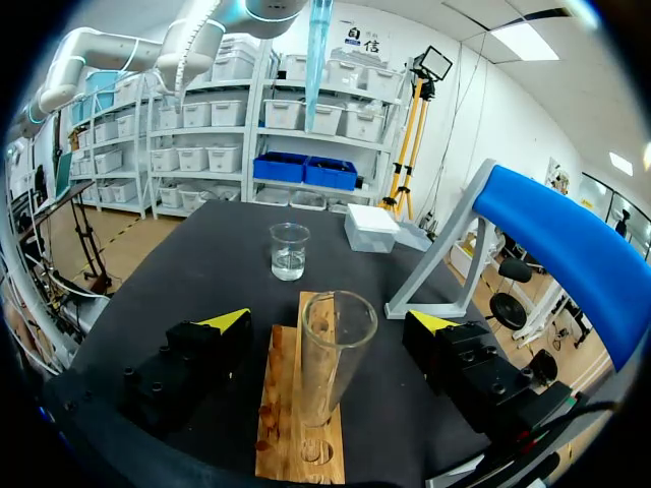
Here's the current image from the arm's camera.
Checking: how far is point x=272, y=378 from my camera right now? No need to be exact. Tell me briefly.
It's 7 inches away.

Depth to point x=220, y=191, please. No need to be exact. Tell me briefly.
Roughly 74 inches.

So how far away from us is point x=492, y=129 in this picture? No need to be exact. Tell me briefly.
It's 76 inches away.

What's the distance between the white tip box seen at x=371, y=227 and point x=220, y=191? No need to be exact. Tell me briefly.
They're about 74 inches apart.

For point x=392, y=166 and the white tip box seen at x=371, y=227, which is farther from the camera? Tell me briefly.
That's point x=392, y=166.

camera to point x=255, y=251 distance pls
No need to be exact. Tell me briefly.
Around 17 inches.

